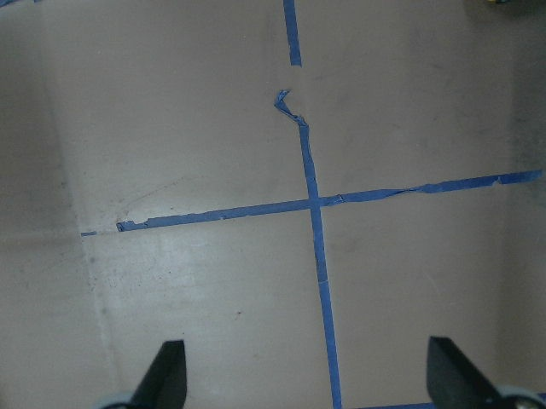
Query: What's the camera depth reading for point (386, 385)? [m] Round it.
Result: 0.43 meters.
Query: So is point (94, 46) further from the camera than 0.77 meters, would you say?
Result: No.
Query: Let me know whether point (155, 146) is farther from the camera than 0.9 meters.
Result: No.
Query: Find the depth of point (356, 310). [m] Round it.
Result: 0.42 meters.
